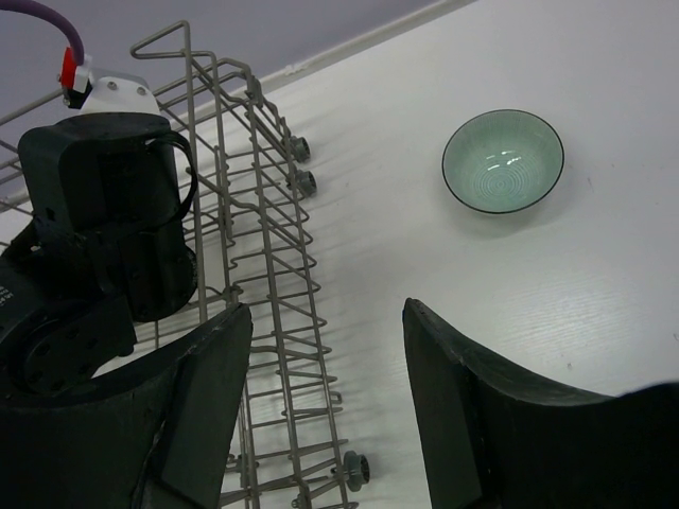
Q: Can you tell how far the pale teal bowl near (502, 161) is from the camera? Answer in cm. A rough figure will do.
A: 44 cm
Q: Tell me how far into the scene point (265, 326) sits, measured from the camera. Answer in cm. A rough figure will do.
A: 50 cm
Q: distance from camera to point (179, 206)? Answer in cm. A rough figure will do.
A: 26 cm
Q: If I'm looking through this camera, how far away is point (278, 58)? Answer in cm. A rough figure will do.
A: 60 cm
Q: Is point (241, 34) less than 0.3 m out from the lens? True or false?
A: False
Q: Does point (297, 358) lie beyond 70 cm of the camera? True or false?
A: False
